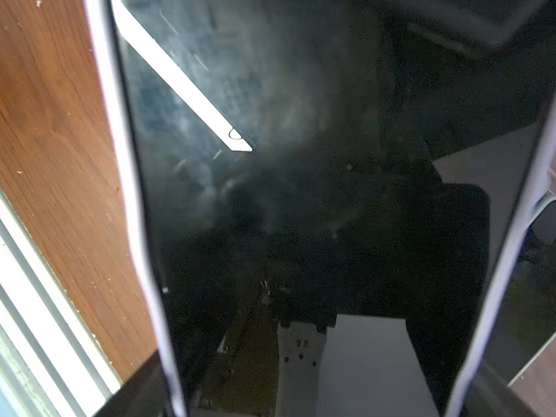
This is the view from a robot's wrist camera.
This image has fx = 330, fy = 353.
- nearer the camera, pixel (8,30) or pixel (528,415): pixel (528,415)
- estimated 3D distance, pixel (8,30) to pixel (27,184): 113mm
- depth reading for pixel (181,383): 82mm
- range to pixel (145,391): 77mm
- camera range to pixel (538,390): 282mm
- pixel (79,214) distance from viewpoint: 270mm
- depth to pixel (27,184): 268mm
